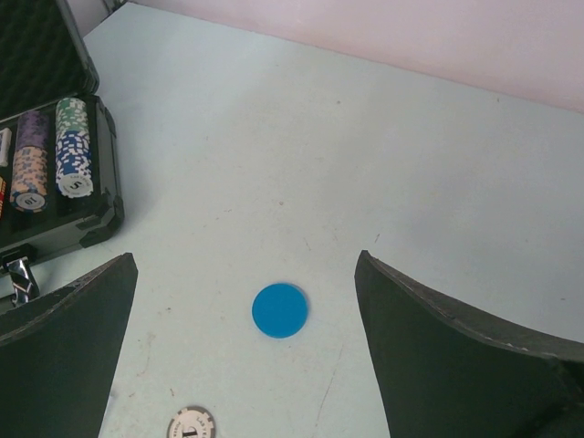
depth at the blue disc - 359 mm
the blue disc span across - 50 mm
